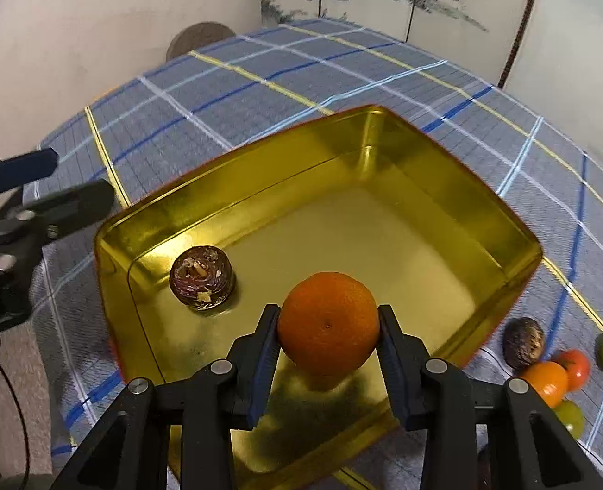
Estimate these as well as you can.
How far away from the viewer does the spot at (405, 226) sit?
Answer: 20.0cm
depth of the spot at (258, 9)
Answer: 129.7cm
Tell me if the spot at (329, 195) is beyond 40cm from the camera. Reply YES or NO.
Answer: NO
